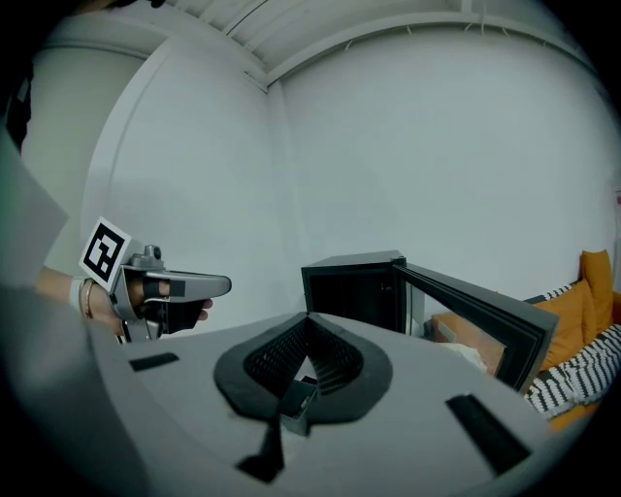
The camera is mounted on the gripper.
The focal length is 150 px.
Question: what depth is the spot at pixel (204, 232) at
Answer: ~579 mm

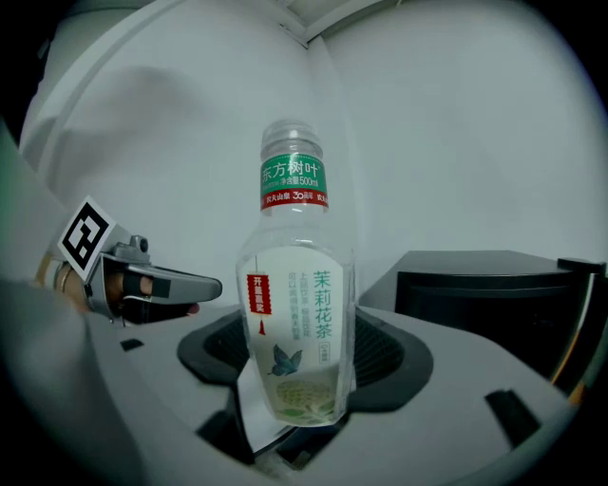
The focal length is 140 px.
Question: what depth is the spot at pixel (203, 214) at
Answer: ~308 mm

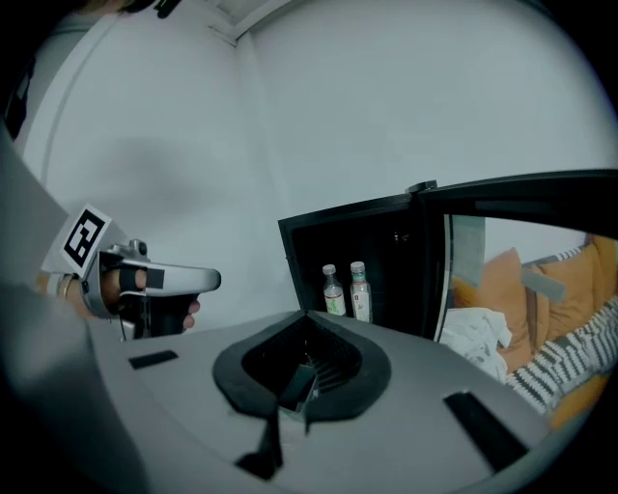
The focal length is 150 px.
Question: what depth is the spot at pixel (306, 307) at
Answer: ~435 mm

